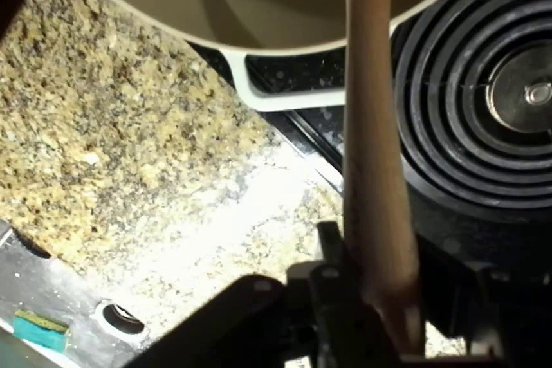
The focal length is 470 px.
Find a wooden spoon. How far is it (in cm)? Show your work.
Location: (378, 234)
Opposite edges: (344, 170), (401, 164)
Apparent size = sqrt((401 - 344)^2 + (170 - 164)^2) = 57 px
Physical size: about 1.8 cm
Depth = focal length * physical size / apparent size = 470 * 1.8 / 57 = 14.8 cm
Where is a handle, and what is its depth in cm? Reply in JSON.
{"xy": [307, 99], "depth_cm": 24.3}
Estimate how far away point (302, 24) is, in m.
0.241
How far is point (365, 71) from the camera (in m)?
0.154
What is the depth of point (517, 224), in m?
0.389
